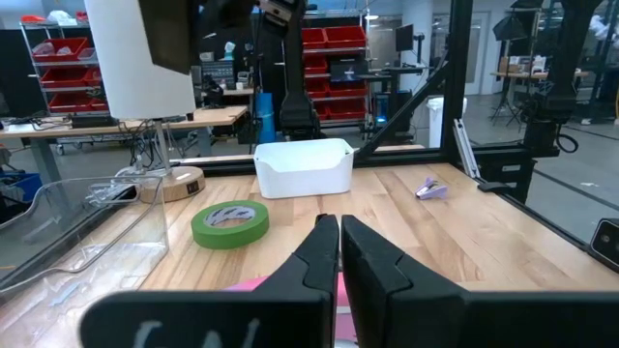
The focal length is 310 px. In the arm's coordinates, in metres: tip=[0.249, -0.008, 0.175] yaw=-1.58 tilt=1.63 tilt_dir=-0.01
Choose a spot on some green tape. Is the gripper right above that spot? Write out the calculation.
Green tape: pixel (214, 237)
Spot straight below the gripper: below the picture
Gap right in the picture ~ -0.158 m
Gap up in the picture ~ 0.307 m
Picture right, in the arm's axes = (cos(yaw), sin(yaw)) = (cos(-1.58), sin(-1.58)) = (-0.009, -1.000)
Picture up, in the arm's axes = (-sin(yaw), cos(yaw)) = (1.000, -0.009)
Move = gap right * picture right + gap up * picture up = -0.158 * (-0.009, -1.000) + 0.307 * (1.000, -0.009) = (0.308, 0.155) m
Target = tip + move = (0.249, -0.008) + (0.308, 0.155) = (0.557, 0.147) m
Distance to move = sqrt(0.308**2 + 0.155**2) = 0.345 m
Lined up (within 0.02 m)? 0.345 >= 0.02, so no
